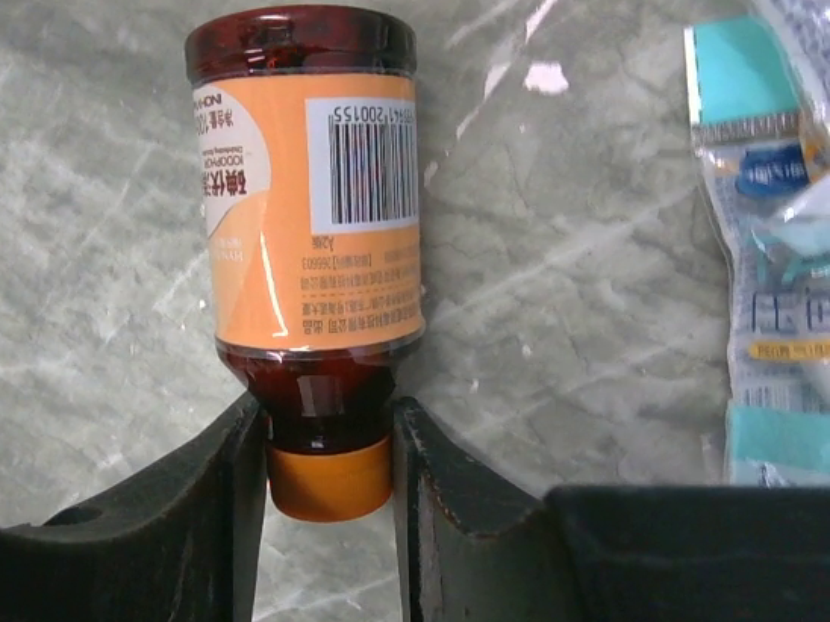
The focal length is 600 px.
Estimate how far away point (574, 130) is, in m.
0.13
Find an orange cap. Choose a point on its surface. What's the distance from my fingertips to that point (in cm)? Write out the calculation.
Where the fingertips would meet: pixel (344, 402), depth ~ 14.9 cm
Orange cap: pixel (323, 489), depth ~ 12.4 cm
Forward = object depth - fingertip depth = 12.4 - 14.9 = -2.5 cm
Right of the fingertips ~ -0.4 cm
Down from the fingertips ~ 1.6 cm
Distance = sqrt(forward**2 + right**2 + down**2) = sqrt((-2.5)**2 + (-0.4)**2 + 1.6**2) = 3.0 cm
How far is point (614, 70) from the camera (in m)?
0.12
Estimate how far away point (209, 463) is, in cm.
9.6
